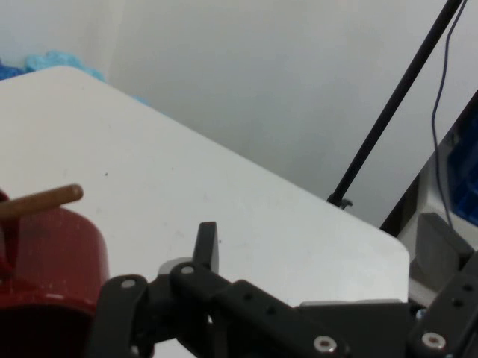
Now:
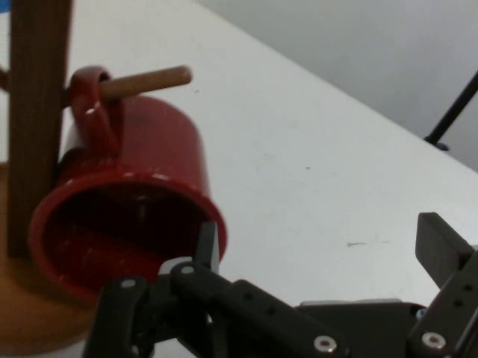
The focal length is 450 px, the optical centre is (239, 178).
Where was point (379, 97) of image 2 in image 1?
[289, 157]
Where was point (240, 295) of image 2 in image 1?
on the gripper
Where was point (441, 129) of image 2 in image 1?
[343, 186]
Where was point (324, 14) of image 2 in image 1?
[231, 85]
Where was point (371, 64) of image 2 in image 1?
[278, 128]
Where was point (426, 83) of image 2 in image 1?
[328, 143]
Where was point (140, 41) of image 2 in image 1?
[46, 126]
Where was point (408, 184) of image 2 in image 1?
[313, 247]
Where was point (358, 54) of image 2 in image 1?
[266, 120]
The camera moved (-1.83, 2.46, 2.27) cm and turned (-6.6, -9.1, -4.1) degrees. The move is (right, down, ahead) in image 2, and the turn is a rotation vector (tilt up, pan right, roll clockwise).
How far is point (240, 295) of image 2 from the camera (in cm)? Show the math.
In image 1: it moves with the camera, so can't triangulate
Depth by eye ≈ 11.5 cm
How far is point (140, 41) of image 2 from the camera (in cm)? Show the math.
In image 1: (46, 126)
Lens distortion: small
With the camera's turn undone = (46, 126) rotated by (6.6, 9.1, 4.1) degrees = (129, 66)
Disparity in y = 66 - 41 = 25 px
Pixels from centre = 66 - 178 = -112 px
Depth = (focal length · move down - pixels from centre · move ahead) / disparity = (450 · 2.46 - (-112) · 2.27) / 25 = (1107 - (-254.24)) / 25 = 1361.24 / 25 = 54.4 cm
